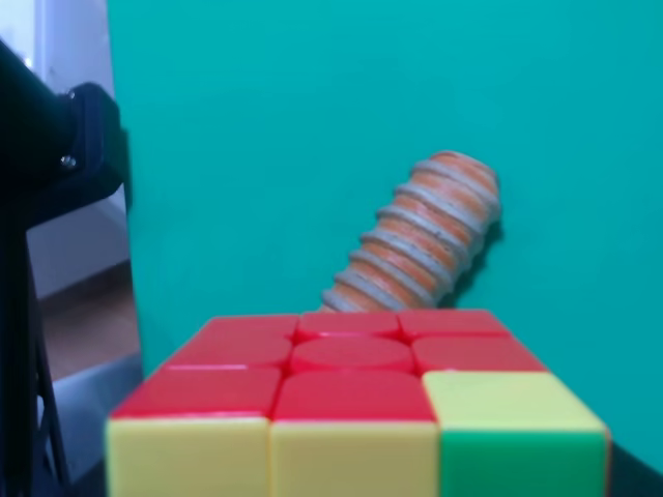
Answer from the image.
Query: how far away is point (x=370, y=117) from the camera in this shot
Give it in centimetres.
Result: 44.8cm.
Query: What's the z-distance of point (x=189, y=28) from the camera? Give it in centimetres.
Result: 55.6cm or so.
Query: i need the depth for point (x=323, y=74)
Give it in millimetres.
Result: The depth is 480mm.
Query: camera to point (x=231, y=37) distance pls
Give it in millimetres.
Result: Somewhere near 532mm.
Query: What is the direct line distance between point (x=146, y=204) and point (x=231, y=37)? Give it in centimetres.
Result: Approximately 16.1cm.
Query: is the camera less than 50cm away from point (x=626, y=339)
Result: Yes
